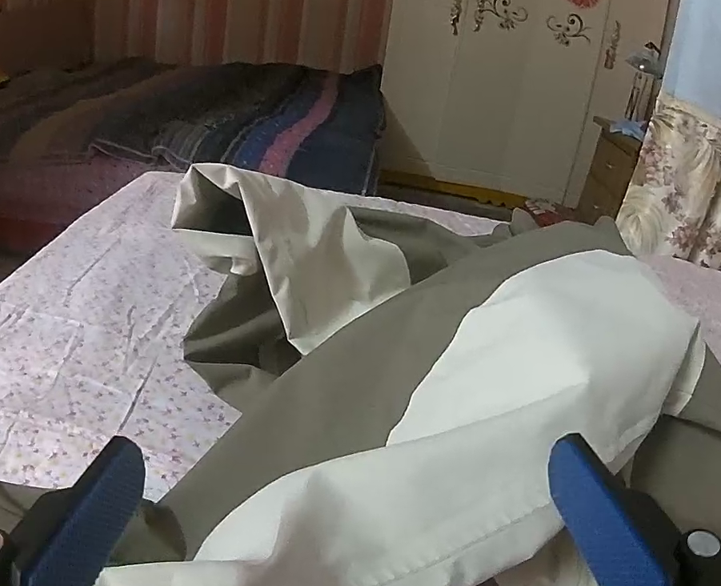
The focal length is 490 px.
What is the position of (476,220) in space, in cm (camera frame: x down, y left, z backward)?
(-9.7, -15.6, -64.9)

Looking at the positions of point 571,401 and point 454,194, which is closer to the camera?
point 571,401

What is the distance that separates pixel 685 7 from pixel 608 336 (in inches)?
28.33

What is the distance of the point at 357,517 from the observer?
135mm

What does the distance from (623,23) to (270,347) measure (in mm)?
2880

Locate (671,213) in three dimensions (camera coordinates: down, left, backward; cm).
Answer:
(-12.6, -49.0, -65.9)

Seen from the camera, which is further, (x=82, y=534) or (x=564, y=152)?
(x=564, y=152)

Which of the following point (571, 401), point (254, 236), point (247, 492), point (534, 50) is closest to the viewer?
point (571, 401)

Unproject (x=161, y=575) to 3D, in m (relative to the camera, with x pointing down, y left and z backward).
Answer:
(0.082, 0.057, -0.117)

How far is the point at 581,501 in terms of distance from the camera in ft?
0.300

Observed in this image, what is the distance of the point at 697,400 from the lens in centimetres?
17.9

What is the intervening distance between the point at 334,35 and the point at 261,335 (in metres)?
3.112

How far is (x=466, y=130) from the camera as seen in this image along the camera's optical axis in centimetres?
262.6

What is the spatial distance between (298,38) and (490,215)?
169.8 centimetres

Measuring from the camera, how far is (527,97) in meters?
2.486

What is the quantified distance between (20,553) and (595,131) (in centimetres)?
300.0

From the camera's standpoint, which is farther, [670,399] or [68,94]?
[68,94]

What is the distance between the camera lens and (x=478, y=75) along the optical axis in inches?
96.63

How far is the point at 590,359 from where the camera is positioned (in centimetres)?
15.5

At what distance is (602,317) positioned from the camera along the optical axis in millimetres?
179

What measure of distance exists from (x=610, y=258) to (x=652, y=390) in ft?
0.301

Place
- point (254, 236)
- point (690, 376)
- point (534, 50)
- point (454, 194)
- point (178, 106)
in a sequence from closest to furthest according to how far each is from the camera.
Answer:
point (690, 376)
point (254, 236)
point (178, 106)
point (534, 50)
point (454, 194)

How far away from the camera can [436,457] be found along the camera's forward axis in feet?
0.468
